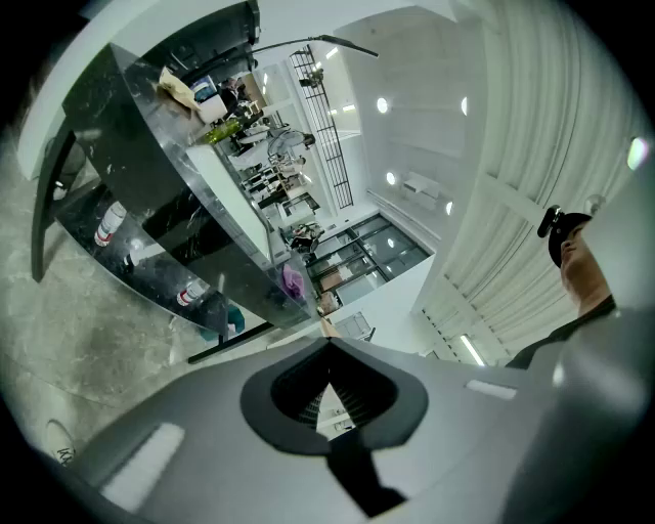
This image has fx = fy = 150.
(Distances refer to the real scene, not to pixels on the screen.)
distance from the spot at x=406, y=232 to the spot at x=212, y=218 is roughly 6.2m
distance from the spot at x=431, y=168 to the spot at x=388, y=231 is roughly 2.9m
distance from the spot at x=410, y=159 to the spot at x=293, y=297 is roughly 5.8m
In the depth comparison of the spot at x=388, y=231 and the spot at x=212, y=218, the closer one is the spot at x=212, y=218.
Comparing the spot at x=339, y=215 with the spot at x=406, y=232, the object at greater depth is the spot at x=339, y=215.
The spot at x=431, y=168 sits 3.7m from the camera.
